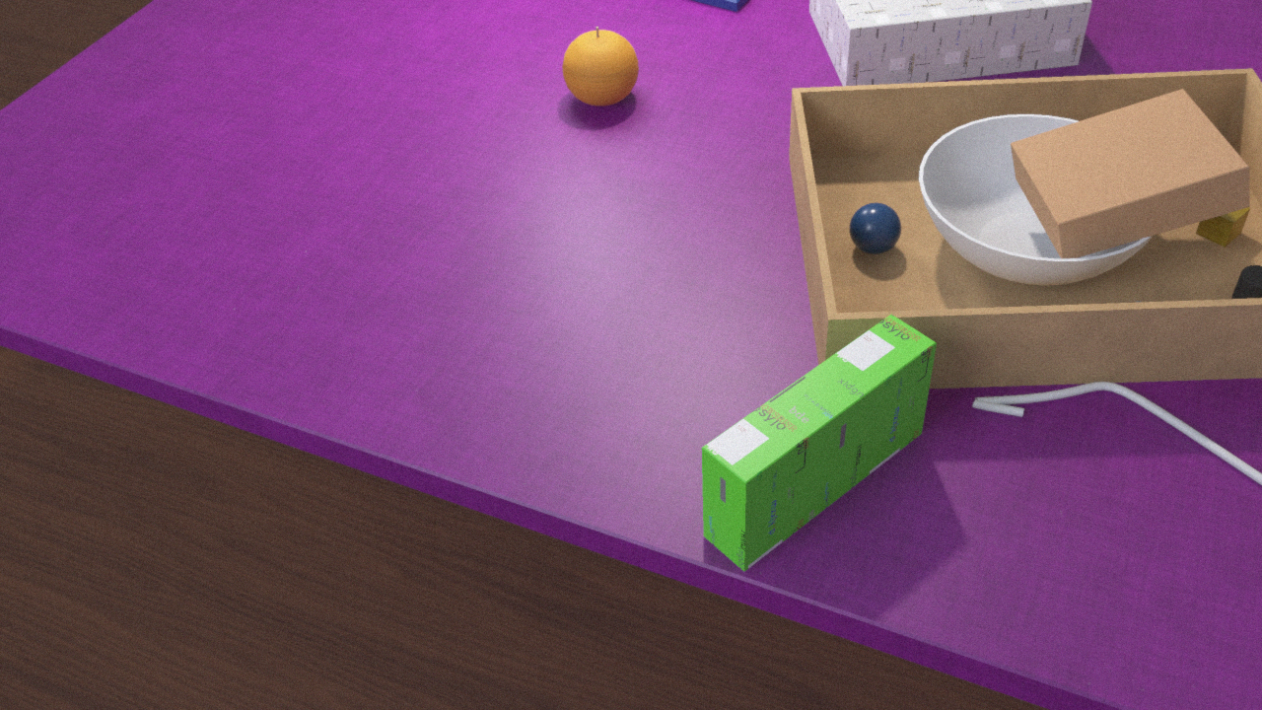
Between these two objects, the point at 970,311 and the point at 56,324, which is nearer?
the point at 970,311

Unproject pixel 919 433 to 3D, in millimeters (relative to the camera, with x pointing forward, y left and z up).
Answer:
(896, -209, -57)

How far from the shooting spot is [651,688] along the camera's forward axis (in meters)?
1.573

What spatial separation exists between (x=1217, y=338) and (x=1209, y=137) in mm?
160

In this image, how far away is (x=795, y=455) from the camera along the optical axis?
0.781m

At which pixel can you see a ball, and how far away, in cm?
(875, 228), 100.9 cm

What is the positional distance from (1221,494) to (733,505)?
34.5 centimetres

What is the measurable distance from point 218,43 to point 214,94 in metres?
0.103

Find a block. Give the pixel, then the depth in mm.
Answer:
[1224, 227], 1012 mm

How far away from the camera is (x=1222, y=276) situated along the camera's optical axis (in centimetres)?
99.7

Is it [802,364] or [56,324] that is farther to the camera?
[56,324]

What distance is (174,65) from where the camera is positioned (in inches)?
52.16

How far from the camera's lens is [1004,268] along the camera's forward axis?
952 mm

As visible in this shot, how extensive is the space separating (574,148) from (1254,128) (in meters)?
0.601

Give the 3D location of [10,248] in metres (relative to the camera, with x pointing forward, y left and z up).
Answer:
(1.113, 0.559, 0.095)

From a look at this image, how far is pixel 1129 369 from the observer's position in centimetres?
91.5

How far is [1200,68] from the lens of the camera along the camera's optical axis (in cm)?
121.5

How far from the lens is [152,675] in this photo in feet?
5.333
